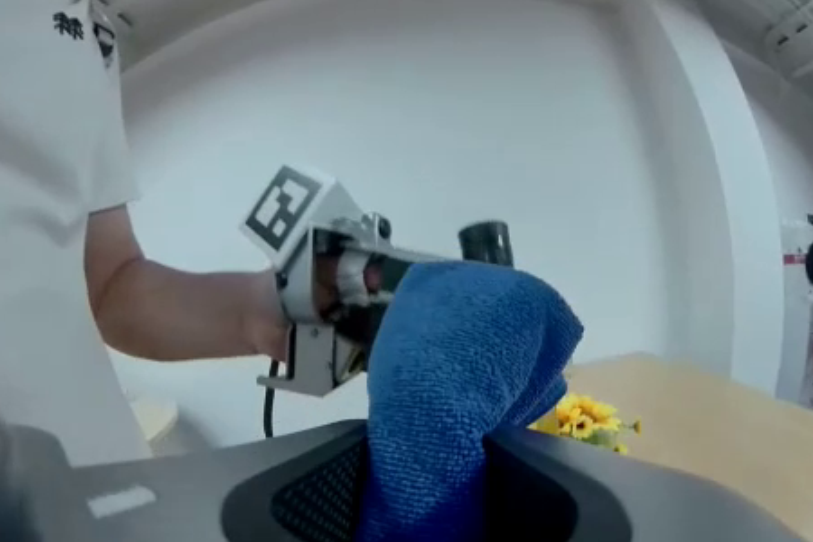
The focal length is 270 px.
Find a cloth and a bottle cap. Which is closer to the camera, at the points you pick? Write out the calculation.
Cloth: pixel (456, 411), depth ≈ 8.3 cm
Bottle cap: pixel (483, 244), depth ≈ 16.8 cm
Depths: 8.3 < 16.8
Closer to the camera: cloth
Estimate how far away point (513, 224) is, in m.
0.951
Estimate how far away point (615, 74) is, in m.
0.944
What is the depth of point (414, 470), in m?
0.081
